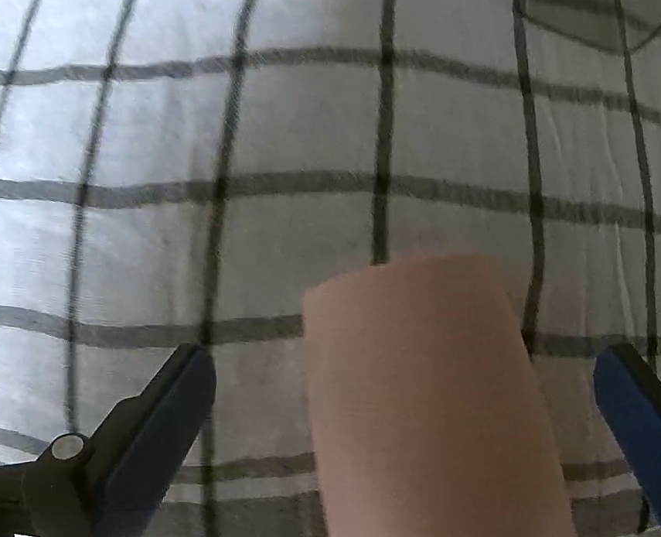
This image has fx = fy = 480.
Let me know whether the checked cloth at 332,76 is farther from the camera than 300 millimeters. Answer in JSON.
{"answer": false}
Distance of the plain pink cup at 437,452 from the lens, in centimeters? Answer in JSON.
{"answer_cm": 11.2}
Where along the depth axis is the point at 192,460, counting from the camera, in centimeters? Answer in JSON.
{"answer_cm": 16.6}
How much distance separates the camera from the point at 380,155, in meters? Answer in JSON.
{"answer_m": 0.174}
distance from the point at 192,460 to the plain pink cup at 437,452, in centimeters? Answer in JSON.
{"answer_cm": 9.9}
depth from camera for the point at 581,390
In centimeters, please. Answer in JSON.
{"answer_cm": 16.4}
